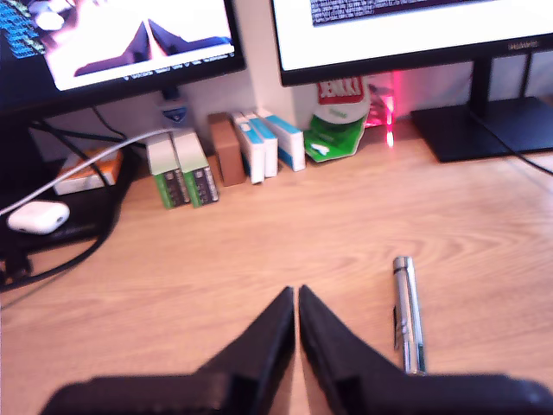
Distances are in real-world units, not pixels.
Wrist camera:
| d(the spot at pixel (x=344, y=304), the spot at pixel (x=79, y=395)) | 0.264m |
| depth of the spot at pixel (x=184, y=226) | 0.437m |
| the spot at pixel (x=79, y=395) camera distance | 0.055m |
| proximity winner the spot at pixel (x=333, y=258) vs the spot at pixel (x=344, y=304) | the spot at pixel (x=344, y=304) |
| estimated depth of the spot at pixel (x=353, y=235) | 0.381m |
